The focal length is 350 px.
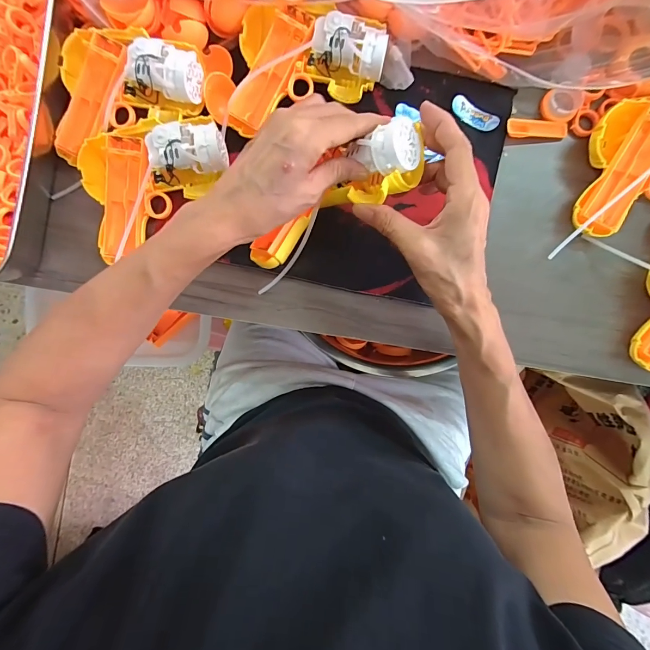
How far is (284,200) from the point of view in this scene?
245 mm

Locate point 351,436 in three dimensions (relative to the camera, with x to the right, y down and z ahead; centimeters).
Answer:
(2.5, 10.2, 32.2)

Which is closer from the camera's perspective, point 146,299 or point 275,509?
point 275,509

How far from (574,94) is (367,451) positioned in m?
0.394

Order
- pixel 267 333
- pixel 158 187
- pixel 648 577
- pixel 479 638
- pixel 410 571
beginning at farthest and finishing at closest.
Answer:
1. pixel 648 577
2. pixel 267 333
3. pixel 158 187
4. pixel 410 571
5. pixel 479 638

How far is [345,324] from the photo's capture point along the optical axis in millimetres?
357

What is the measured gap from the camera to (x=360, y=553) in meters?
0.190

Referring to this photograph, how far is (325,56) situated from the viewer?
32.6 cm

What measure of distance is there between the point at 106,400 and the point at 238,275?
92.5 centimetres

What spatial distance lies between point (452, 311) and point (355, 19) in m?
0.283

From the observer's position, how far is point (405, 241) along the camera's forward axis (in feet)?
0.850

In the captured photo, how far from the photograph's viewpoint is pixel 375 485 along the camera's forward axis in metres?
0.247

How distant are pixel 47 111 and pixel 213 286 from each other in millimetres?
218

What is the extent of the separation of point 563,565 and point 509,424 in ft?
0.317

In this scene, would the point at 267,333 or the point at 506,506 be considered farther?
the point at 267,333

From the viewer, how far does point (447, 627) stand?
16.4 cm

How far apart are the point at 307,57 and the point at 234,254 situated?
0.194 metres

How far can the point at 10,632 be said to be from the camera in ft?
0.480

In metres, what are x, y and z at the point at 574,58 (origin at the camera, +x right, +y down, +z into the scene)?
(0.238, -0.254, 0.336)

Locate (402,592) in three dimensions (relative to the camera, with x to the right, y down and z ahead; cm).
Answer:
(3.9, 13.4, 17.6)

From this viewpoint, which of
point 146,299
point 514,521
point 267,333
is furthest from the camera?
point 267,333

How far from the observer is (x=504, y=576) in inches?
8.39

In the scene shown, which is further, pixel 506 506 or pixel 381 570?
pixel 506 506
